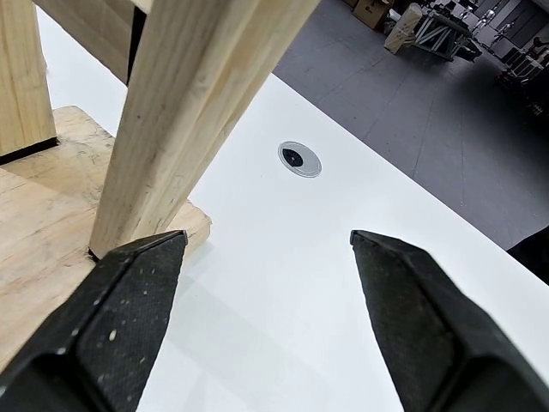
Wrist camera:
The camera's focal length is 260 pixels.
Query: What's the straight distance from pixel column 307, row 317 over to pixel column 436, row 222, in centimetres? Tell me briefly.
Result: As the crow flies, pixel column 307, row 317 to pixel column 436, row 222 is 26.6 centimetres.
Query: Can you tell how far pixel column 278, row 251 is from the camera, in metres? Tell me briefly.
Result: In this image, the depth of pixel column 278, row 251 is roughly 0.249 metres.
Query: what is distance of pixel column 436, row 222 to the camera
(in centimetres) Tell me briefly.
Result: Relative to the camera, pixel column 436, row 222 sits at a depth of 37.2 centimetres.
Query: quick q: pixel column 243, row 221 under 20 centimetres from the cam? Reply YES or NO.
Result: NO
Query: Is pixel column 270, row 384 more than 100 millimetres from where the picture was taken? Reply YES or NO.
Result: YES
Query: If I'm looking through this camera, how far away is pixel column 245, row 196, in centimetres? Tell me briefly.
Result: In this image, the depth of pixel column 245, row 196 is roughly 27.4 centimetres.
